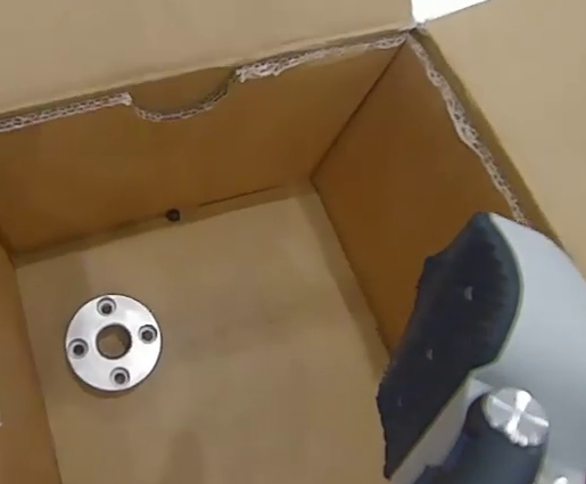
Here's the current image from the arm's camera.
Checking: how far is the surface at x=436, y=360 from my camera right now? 97 mm
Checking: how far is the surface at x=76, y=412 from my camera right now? 309 mm
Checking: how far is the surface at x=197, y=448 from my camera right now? 325 mm
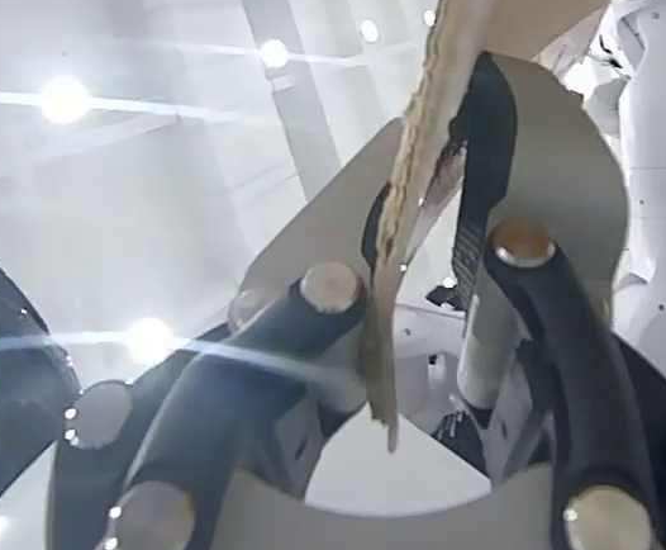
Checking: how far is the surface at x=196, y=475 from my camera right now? 70 mm
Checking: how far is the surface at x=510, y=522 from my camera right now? 65 mm
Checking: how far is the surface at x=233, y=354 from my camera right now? 84 mm
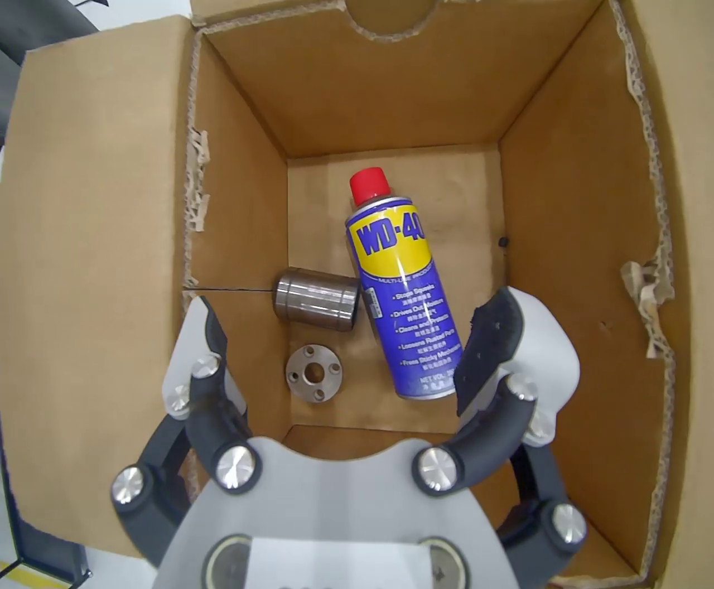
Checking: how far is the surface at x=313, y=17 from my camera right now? 135 mm
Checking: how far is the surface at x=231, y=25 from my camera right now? 137 mm
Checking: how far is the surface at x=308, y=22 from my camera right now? 137 mm
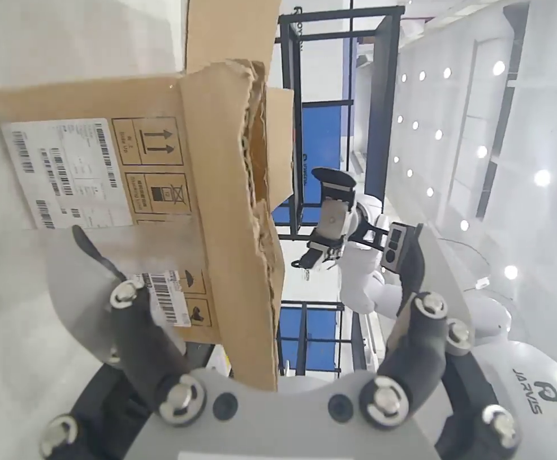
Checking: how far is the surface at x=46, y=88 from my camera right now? 171 mm
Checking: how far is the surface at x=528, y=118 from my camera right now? 3391 mm
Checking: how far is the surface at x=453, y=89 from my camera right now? 4474 mm
